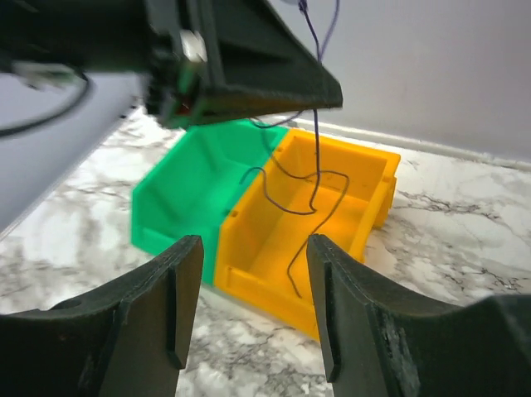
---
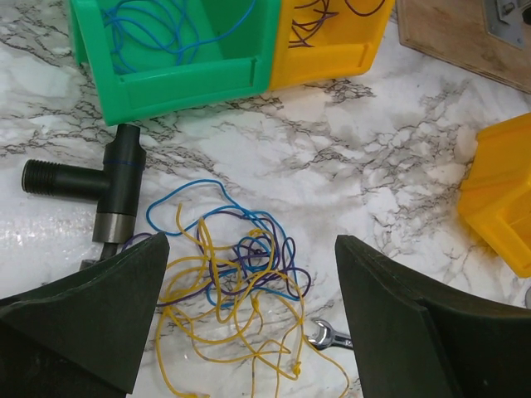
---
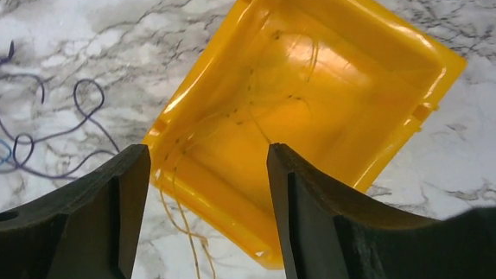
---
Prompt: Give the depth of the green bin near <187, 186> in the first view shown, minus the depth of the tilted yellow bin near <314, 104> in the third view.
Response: 0.143 m

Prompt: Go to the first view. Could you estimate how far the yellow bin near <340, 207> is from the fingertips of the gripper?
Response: 0.244 m

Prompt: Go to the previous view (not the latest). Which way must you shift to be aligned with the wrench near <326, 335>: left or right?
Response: right

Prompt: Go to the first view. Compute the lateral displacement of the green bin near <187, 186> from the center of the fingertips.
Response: left 0.092 m

